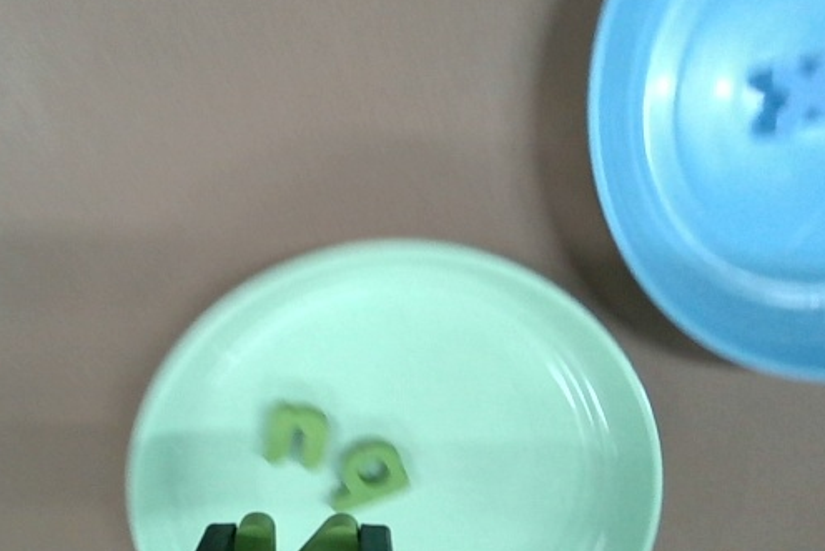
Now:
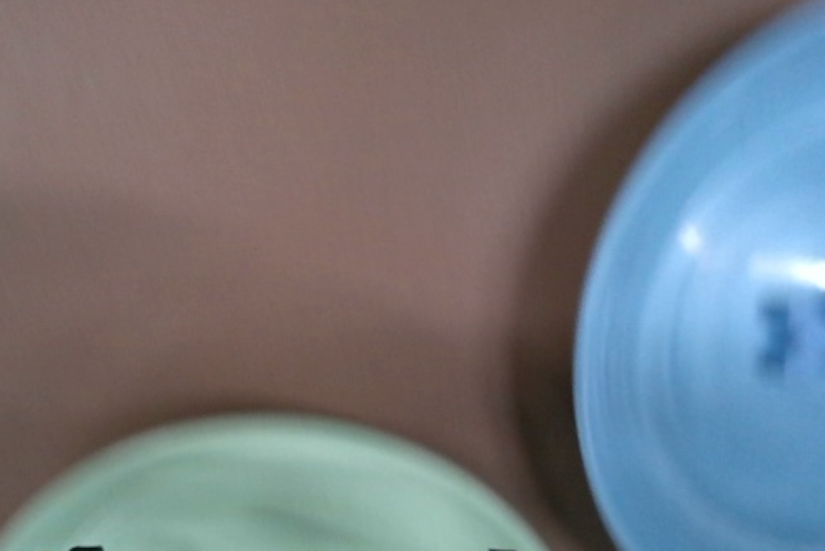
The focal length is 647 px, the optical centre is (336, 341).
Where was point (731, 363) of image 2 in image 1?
[728, 134]
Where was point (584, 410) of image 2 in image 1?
[606, 190]
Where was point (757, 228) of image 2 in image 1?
[734, 8]
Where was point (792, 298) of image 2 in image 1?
[775, 63]
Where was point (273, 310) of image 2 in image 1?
[330, 167]
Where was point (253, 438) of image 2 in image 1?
[336, 270]
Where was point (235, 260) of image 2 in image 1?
[291, 130]
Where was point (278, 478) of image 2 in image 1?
[361, 307]
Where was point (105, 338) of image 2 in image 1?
[196, 220]
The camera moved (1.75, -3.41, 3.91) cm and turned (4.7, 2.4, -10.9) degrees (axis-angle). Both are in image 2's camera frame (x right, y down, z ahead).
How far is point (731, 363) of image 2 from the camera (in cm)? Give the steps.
Same point in image 1: (728, 134)
Lens distortion: small
With the camera's turn undone = (728, 134) rotated by (-4.7, -2.4, 10.9) degrees = (711, 266)
Disparity in y = 266 - 363 = -97 px
Pixels from centre = 266 - 341 = -75 px
Depth = (focal length * move down - pixels from centre * move ahead) / disparity = (647 * (-3.41) - (-75) * 3.91) / (-97) = (-2206.27 - (-293.25)) / (-97) = -1913.02 / (-97) = 19.7 cm
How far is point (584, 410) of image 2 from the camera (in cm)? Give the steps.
Same point in image 1: (606, 190)
Lens distortion: small
With the camera's turn undone = (606, 190) rotated by (-4.7, -2.4, 10.9) degrees = (590, 296)
Disparity in y = 296 - 410 = -114 px
Pixels from centre = 296 - 341 = -45 px
Depth = (focal length * move down - pixels from centre * move ahead) / disparity = (647 * (-3.41) - (-45) * 3.91) / (-114) = (-2206.27 - (-175.95)) / (-114) = -2030.32 / (-114) = 17.8 cm
